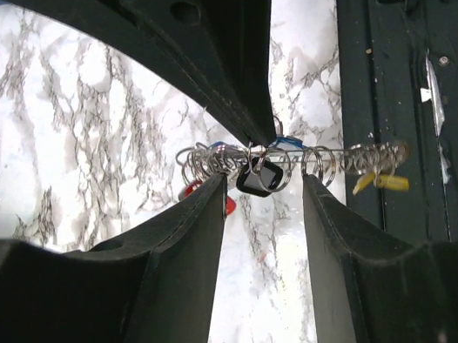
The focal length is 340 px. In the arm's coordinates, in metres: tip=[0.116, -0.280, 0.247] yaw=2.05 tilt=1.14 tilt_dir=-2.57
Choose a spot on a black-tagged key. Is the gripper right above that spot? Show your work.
Black-tagged key: pixel (247, 184)
Going straight down, the gripper lands at: (318, 209)
Offset right in the image ≈ -0.015 m
Offset up in the image ≈ 0.002 m
Image right, in the arm's axes = (cos(yaw), sin(yaw)) = (cos(2.05), sin(2.05)) = (-0.461, 0.887)
Image up, in the arm's axes = (-sin(yaw), cos(yaw)) = (-0.887, -0.461)
Move = offset right × image right + offset up × image up = -0.015 × (-0.461, 0.887) + 0.002 × (-0.887, -0.461) = (0.005, -0.014) m
Goal = tip + move = (0.116, -0.280) + (0.005, -0.014) = (0.121, -0.294) m
Distance to move = √(0.005² + (-0.014)²) = 0.015 m
Lined up (within 0.02 m)? 0.015 < 0.02, so yes
